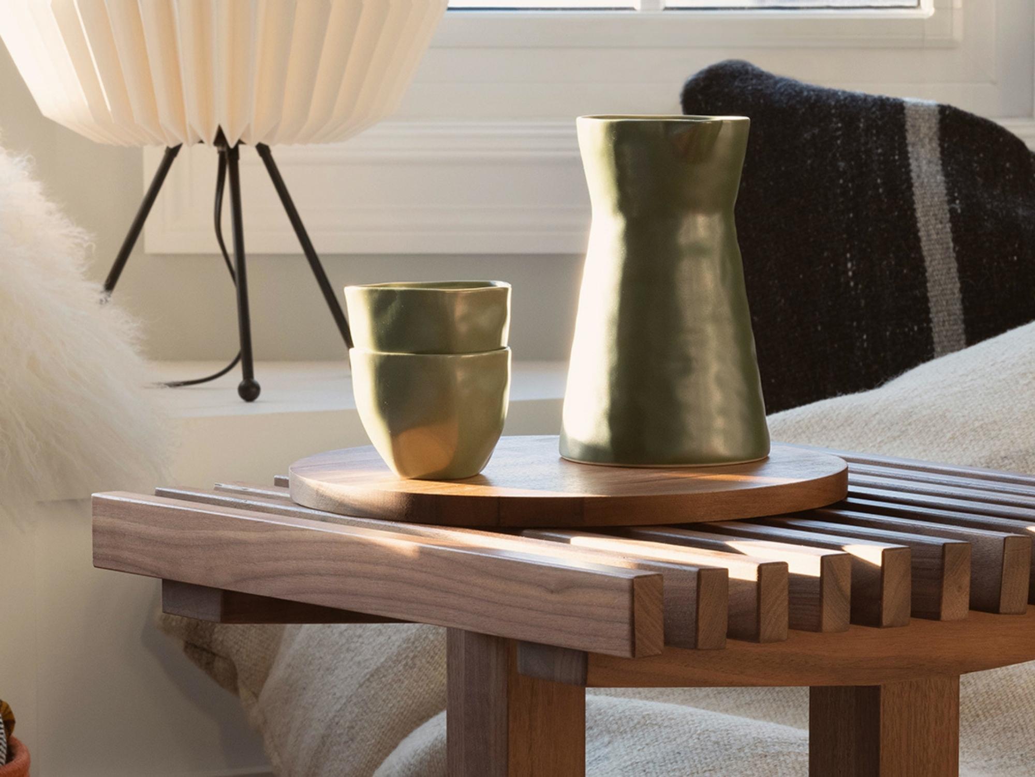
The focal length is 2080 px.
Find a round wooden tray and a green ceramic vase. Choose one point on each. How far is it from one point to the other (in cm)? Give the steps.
Round wooden tray: pixel (566, 490), depth: about 113.9 cm
Green ceramic vase: pixel (662, 299), depth: about 123.5 cm
Offset across the image: about 12.4 cm
Depth offset = 123.5 - 113.9 = 9.6 cm
Distance = sqrt(offset across the image^2 + depth offset^2) = sqrt(12.4^2 + 9.6^2) = 15.7 cm
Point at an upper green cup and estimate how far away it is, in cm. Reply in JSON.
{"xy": [429, 316], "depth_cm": 117.8}
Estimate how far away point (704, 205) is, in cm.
124.4
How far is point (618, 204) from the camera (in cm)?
124.9
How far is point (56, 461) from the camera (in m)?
1.659
